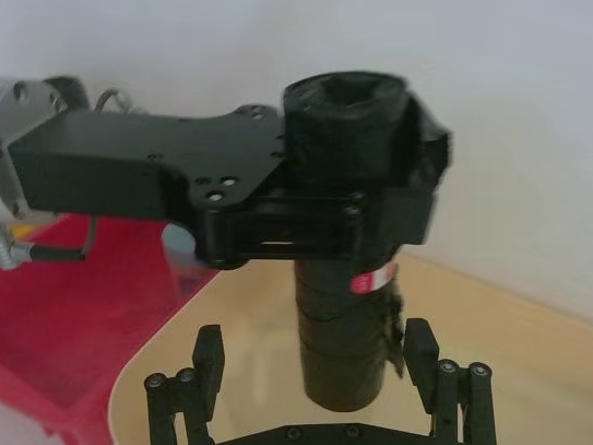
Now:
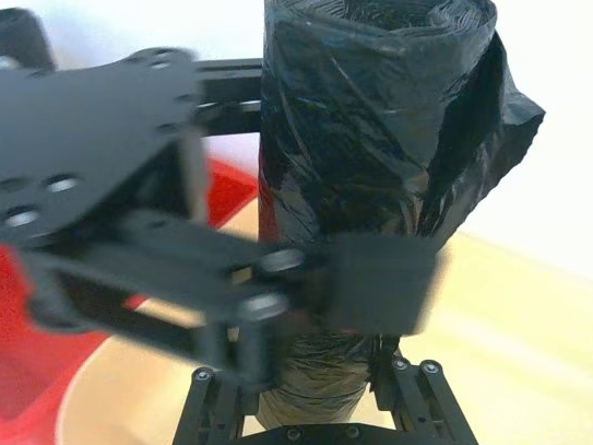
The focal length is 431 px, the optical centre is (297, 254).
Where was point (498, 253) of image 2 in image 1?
[465, 281]
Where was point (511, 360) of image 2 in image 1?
hidden
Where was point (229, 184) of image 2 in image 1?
hidden
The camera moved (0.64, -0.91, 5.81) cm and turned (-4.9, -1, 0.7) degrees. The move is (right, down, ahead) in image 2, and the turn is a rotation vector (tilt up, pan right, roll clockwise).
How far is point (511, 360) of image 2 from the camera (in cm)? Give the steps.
Same point in image 1: hidden, so can't triangulate
Depth ≈ 30.1 cm
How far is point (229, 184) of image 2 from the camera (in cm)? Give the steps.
Same point in image 1: hidden, so can't triangulate
Depth ≈ 36.0 cm
